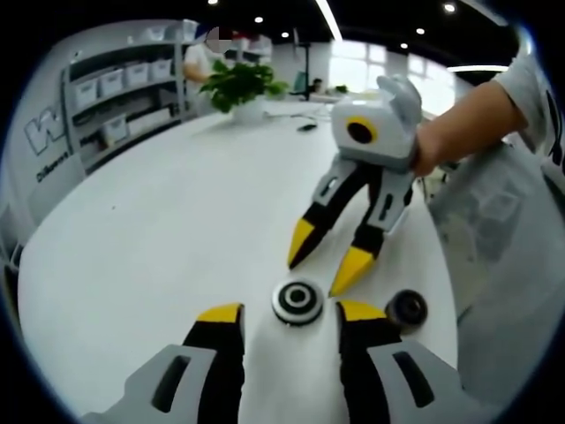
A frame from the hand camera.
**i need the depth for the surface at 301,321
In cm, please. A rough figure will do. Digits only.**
13

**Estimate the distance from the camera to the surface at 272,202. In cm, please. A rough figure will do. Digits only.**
27

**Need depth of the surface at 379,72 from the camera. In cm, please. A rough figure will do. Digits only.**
297

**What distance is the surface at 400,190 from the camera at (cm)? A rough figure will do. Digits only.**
14

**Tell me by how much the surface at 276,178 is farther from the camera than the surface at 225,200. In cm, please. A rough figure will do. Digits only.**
5

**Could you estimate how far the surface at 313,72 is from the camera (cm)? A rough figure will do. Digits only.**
341

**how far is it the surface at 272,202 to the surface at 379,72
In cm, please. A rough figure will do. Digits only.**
476

